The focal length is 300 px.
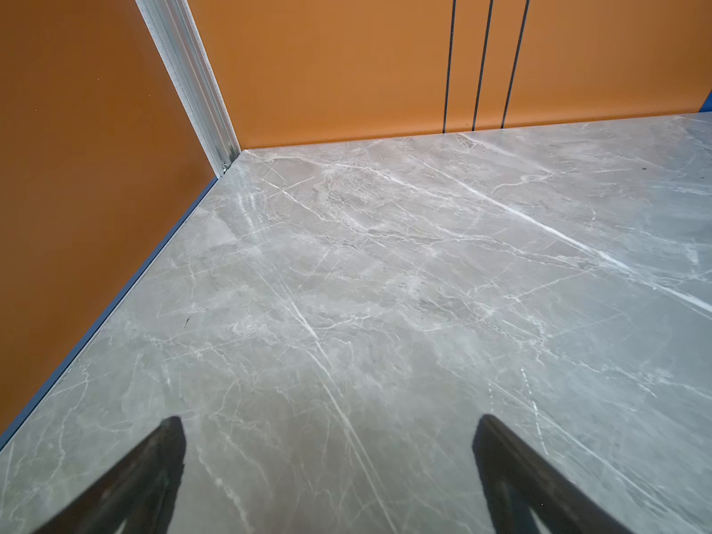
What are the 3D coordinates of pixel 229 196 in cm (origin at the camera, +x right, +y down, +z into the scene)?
(-15.4, -8.0, 35.1)

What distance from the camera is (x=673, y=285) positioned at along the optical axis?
0.204m

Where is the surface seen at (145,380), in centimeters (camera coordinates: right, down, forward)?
(-14.6, 7.4, 19.8)

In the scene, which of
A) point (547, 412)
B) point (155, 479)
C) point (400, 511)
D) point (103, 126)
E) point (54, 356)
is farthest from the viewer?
point (103, 126)

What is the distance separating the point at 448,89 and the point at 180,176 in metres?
0.379

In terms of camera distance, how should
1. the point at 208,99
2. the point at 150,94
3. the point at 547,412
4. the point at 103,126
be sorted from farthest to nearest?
the point at 208,99 > the point at 150,94 > the point at 103,126 > the point at 547,412

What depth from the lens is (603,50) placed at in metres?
0.346

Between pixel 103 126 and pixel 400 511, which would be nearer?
pixel 400 511

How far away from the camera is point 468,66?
0.369 metres

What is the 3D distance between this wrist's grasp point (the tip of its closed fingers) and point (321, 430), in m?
0.081

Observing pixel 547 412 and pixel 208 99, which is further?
pixel 208 99

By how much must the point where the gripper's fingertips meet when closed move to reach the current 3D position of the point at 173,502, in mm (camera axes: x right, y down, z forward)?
(-44, 14, -12)

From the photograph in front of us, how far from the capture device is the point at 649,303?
0.197 meters

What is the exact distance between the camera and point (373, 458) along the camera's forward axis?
0.510ft

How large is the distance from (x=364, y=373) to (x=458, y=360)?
0.187 ft

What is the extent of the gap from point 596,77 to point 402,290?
35.6 centimetres

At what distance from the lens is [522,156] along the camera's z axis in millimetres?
324

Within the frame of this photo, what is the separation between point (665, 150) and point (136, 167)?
54.8 cm

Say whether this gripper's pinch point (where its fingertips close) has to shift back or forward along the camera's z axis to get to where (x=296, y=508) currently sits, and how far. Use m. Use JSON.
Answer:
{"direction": "forward", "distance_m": 0.050}

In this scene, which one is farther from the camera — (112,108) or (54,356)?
(112,108)

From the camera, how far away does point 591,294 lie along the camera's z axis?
0.205 meters

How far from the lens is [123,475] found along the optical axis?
6.5 cm

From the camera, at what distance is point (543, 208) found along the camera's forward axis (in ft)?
0.873

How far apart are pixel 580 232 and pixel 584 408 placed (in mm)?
134

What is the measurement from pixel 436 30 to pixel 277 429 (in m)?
0.410

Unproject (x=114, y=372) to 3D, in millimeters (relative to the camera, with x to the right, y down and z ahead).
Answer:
(-176, 72, 205)

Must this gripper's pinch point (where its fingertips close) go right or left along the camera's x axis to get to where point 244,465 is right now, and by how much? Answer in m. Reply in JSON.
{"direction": "left", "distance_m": 0.052}
